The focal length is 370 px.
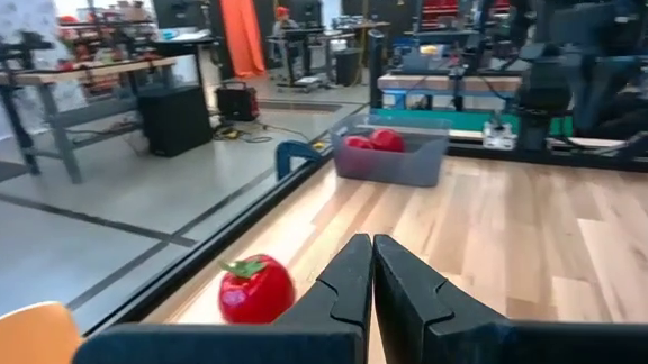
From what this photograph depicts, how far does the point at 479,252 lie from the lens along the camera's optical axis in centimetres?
41.2

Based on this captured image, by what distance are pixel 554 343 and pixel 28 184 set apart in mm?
3996

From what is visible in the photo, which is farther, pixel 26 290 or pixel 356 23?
pixel 356 23

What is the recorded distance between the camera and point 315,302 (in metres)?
0.06

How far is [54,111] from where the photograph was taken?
3.11 metres

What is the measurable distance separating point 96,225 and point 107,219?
76 mm

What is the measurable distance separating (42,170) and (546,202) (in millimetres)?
4141

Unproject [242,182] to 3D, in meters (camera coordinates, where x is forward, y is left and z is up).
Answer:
(2.967, 0.650, -0.006)

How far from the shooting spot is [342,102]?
5.37m

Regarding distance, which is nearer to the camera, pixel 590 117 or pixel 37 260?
pixel 590 117

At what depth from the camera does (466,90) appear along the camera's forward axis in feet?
5.42

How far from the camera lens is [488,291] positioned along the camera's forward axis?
35.2cm

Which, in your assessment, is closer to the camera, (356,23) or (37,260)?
(37,260)

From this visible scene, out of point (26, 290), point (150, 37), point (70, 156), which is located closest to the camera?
point (26, 290)

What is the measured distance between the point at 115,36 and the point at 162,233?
7.483ft

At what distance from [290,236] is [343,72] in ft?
19.09

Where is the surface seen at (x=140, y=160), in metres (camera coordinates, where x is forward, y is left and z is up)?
(3.594, 1.770, 0.210)

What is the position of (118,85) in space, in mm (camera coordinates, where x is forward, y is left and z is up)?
(3856, 2112, 991)

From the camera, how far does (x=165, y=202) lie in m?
2.69

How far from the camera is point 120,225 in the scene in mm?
2410

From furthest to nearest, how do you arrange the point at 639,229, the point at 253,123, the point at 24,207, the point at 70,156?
the point at 253,123
the point at 70,156
the point at 24,207
the point at 639,229

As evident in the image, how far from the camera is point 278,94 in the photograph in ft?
19.69

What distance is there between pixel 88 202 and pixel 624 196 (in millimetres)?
3141
